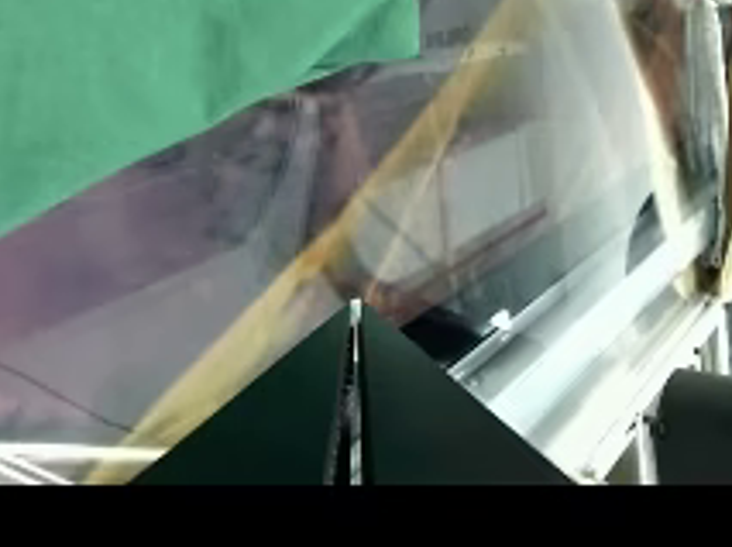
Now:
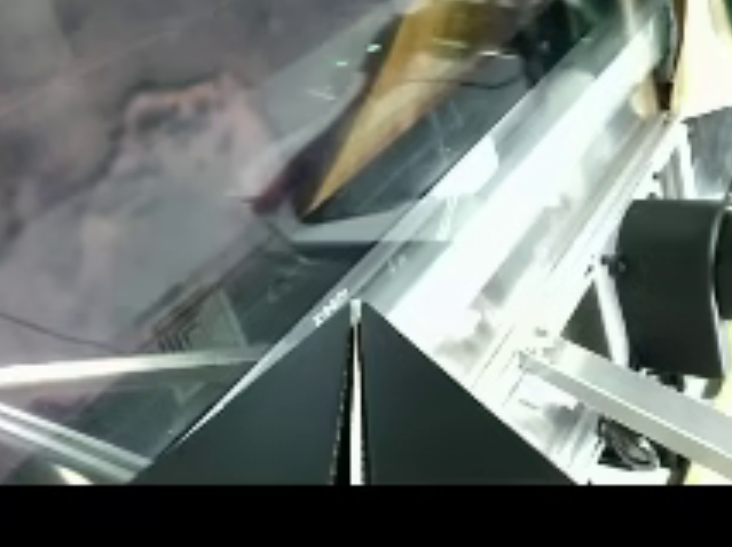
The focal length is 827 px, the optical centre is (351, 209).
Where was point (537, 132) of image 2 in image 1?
[596, 291]
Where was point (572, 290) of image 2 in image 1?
[615, 443]
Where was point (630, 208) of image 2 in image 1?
[672, 375]
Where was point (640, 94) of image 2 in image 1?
[683, 277]
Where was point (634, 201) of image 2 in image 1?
[675, 369]
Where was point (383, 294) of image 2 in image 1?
hidden
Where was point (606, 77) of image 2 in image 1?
[658, 253]
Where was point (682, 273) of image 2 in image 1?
[718, 442]
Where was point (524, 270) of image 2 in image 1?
[573, 415]
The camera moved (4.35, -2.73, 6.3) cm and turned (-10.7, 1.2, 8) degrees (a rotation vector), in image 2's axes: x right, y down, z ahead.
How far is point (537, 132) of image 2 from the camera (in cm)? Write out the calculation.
Same point in image 1: (596, 291)
Lens distortion: small
Without the rotation = (596, 291) rotated by (10.7, -1.2, -8) degrees = (576, 103)
Disparity in x = 576 - 537 = 39 px
Pixels from centre = 576 - 351 = 225 px
Depth = (focal length * move right - pixels from centre * move ahead) / disparity = (827 * 4.35 - 225 * 6.3) / 39 = (3597.45 - 1417.5) / 39 = 2179.95 / 39 = 55.9 cm
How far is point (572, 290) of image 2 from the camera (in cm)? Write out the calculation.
Same point in image 1: (615, 443)
Lens distortion: small
Without the rotation = (615, 443) rotated by (10.7, -1.2, -8) degrees = (607, 246)
Disparity in y = 246 - 290 = -44 px
Pixels from centre = 246 - 209 = 37 px
Depth = (focal length * move down - pixels from centre * move ahead) / disparity = (827 * (-2.73) - 37 * 6.3) / (-44) = (-2257.71 - 233.1) / (-44) = -2490.81 / (-44) = 56.6 cm
